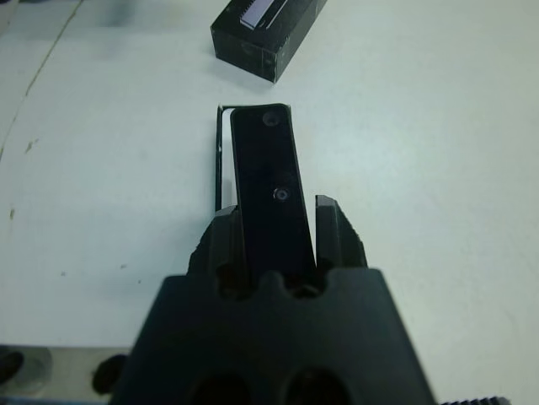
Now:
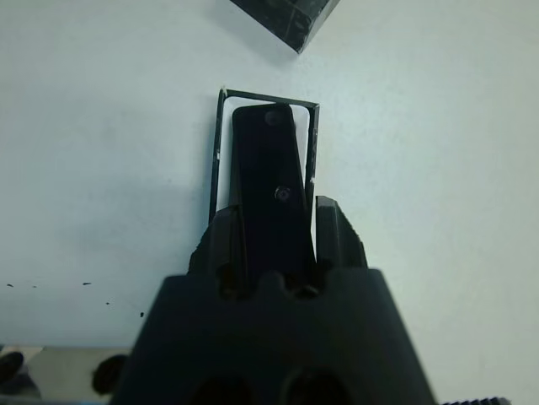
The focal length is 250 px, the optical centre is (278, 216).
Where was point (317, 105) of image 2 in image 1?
[288, 106]
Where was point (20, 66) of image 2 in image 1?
[80, 120]
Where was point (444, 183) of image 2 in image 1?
[418, 155]
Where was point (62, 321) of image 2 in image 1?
[101, 304]
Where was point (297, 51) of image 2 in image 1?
[272, 81]
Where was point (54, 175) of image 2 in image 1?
[102, 188]
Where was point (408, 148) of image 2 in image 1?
[376, 133]
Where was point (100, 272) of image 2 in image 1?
[133, 258]
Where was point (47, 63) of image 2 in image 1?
[99, 117]
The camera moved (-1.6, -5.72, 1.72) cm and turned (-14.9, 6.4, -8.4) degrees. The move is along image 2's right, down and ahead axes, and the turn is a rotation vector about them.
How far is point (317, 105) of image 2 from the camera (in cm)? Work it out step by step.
In image 1: (288, 106)
Lens distortion: small
Without the rotation = (288, 106) rotated by (14.9, -6.4, 8.4) degrees = (283, 18)
Shift in y = 18 - 105 = -87 px
Pixels from centre = 18 - 216 = -198 px
Depth = (focal length * move down - pixels from centre * move ahead) / shift = (250 * (-5.72) - (-198) * 1.72) / (-87) = (-1430 - (-340.56)) / (-87) = -1089.44 / (-87) = 12.5 cm
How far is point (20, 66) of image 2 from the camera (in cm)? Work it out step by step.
In image 1: (80, 120)
Lens distortion: too large to triangulate
Depth ≈ 12.1 cm
